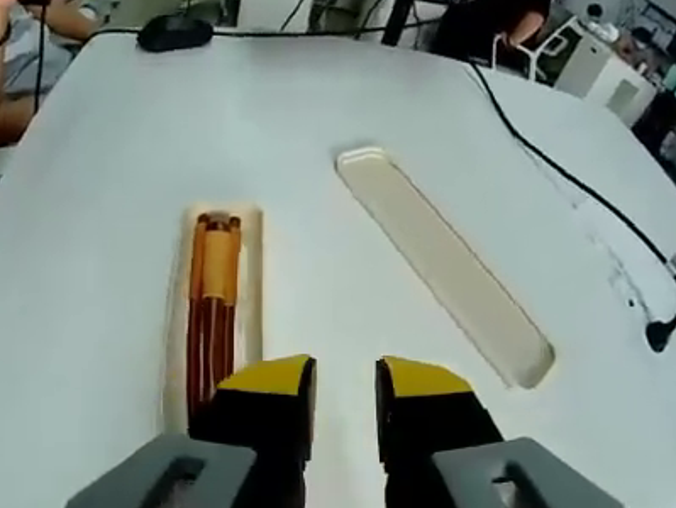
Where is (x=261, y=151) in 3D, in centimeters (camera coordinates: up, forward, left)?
(8.4, 28.2, 6.4)

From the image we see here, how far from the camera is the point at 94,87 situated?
27.8cm

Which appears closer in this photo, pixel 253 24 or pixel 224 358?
pixel 224 358

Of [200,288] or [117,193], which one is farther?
[117,193]

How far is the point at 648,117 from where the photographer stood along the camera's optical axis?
2.51 m

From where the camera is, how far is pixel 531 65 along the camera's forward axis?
160.3cm

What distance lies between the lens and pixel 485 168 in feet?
1.15

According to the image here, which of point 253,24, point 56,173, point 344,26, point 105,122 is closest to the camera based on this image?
point 56,173

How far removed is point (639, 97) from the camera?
234.3 centimetres

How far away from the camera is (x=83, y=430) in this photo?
0.14 metres

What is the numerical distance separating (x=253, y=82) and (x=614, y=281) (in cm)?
44.7

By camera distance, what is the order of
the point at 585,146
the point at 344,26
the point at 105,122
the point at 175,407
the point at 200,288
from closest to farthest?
the point at 175,407 → the point at 200,288 → the point at 105,122 → the point at 585,146 → the point at 344,26

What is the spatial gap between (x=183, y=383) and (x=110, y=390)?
0.140ft

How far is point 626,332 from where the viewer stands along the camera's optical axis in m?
0.26

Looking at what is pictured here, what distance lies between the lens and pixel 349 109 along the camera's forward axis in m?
0.35

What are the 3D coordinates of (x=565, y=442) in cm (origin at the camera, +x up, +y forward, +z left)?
(-14.3, 19.0, -15.6)

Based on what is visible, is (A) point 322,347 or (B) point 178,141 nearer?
(A) point 322,347

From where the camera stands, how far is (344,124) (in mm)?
333

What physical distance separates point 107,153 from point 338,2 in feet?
8.45

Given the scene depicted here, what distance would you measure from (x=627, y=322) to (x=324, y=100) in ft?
1.31

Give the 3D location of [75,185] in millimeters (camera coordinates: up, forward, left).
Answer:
(43, 214, 200)

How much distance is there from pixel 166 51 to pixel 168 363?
1.186 feet

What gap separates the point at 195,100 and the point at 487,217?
29.7 centimetres
